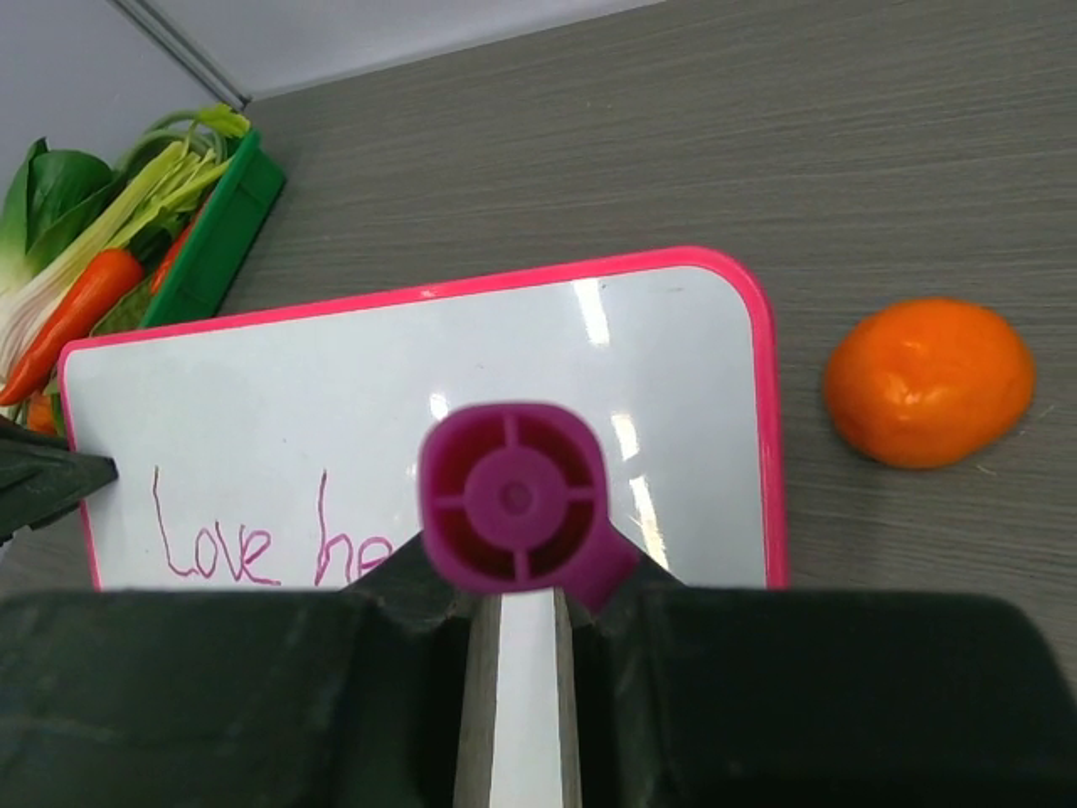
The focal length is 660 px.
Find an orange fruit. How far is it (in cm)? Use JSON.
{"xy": [929, 379], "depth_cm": 27.7}
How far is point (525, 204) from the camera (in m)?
0.519
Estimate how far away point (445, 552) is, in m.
0.065
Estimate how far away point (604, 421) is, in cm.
21.6
